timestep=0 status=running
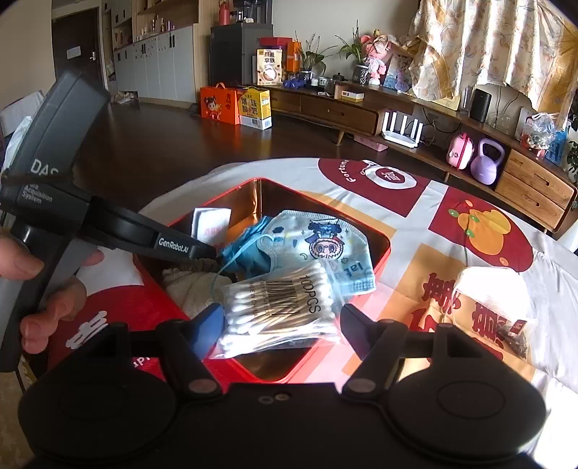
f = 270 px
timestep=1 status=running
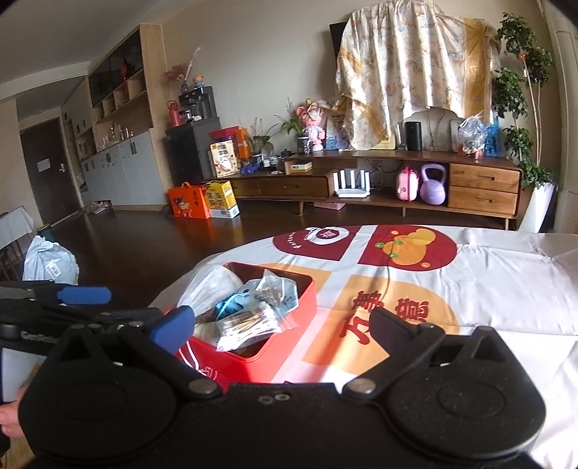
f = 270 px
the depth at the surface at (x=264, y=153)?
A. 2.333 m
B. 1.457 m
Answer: A
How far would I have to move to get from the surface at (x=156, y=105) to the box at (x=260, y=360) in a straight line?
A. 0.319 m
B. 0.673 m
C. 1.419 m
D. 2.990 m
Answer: D
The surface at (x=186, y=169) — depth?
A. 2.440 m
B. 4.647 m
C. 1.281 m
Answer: A
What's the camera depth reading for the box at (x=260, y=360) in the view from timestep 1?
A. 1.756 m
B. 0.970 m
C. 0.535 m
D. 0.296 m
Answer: D
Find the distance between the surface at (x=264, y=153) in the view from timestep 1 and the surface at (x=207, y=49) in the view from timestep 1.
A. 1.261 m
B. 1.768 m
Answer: A
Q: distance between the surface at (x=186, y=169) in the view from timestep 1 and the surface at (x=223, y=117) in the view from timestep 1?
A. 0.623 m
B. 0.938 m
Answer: A
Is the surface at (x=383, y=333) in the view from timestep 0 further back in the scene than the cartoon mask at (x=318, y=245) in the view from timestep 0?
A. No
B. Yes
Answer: A
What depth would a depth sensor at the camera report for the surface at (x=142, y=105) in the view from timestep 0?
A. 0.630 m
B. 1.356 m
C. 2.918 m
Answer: C
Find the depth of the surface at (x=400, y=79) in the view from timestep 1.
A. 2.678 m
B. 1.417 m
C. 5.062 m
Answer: B
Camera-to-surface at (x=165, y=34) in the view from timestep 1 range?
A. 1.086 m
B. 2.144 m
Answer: B
